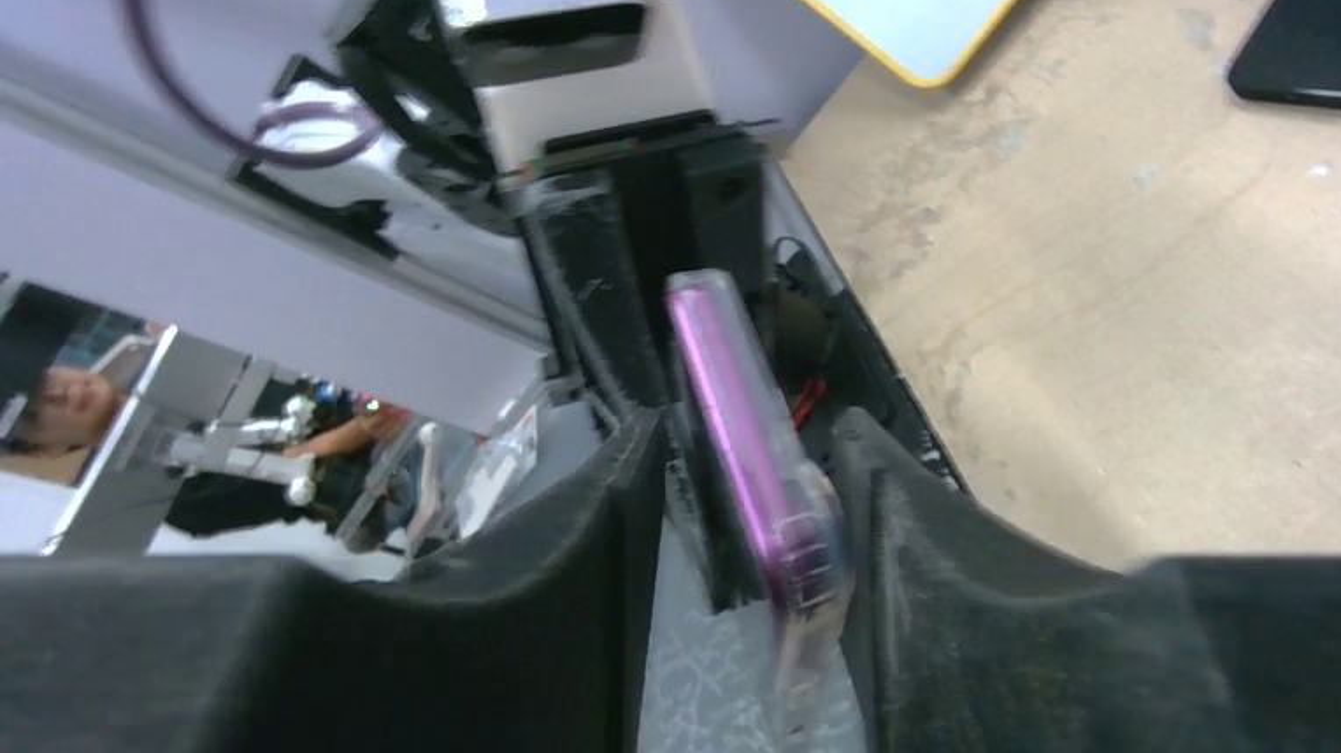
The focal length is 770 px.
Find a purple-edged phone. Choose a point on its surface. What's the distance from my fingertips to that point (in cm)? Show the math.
Where the fingertips would meet: at (750, 422), depth ≈ 15.0 cm
Purple-edged phone: at (778, 490), depth ≈ 12.2 cm
Ahead = object depth - fingertip depth = 12.2 - 15.0 = -2.8 cm
Right of the fingertips ≈ 0.5 cm
Down from the fingertips ≈ 0.8 cm
Total distance = sqrt(ahead^2 + right^2 + down^2) = sqrt((-2.8)^2 + 0.5^2 + 0.8^2) = 3.0 cm
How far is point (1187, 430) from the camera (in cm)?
34.2
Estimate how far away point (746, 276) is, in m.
0.209
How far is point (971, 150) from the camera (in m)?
0.527
